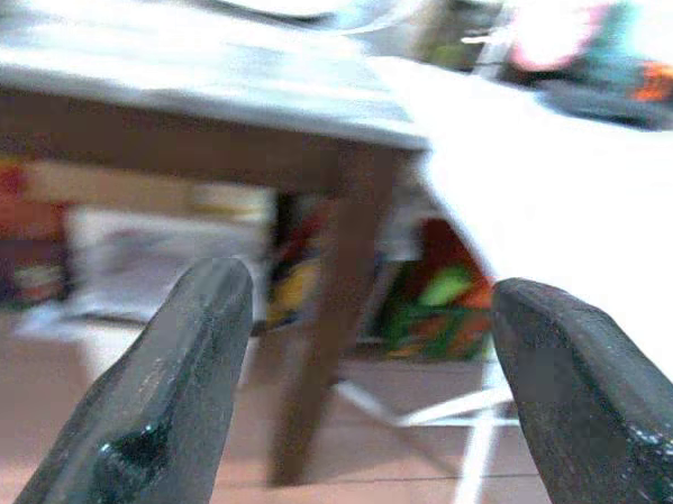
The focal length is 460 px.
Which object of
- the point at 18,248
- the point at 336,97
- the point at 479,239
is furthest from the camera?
the point at 18,248

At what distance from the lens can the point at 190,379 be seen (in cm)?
6.4

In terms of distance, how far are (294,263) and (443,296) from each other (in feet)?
1.08

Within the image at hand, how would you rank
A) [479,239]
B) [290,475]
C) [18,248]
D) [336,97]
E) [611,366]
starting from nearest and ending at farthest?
[611,366] → [479,239] → [336,97] → [290,475] → [18,248]

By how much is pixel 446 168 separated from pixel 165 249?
69.6 centimetres

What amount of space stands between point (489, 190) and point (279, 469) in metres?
0.67

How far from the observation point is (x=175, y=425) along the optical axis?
60mm

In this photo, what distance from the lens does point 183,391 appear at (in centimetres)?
6.2

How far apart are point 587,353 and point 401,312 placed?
94.8cm

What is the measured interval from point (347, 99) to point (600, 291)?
282 mm

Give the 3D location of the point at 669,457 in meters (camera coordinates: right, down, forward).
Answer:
(0.041, 0.025, 0.055)

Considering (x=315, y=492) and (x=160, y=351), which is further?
(x=315, y=492)

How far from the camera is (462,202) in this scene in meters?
0.34

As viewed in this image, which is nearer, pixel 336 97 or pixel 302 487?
pixel 336 97

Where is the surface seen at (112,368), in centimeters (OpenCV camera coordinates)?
(-3.2, 1.7, 6.6)

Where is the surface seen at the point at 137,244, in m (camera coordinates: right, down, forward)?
(-0.395, -0.016, 0.912)

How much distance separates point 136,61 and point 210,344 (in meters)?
0.40

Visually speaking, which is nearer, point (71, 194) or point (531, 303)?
point (531, 303)

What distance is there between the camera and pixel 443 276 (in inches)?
37.79

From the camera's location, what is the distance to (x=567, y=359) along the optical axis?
2.81 inches

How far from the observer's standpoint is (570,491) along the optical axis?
0.07 meters

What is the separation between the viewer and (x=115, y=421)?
5.8 cm

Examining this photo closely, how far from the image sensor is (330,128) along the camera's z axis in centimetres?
39.4
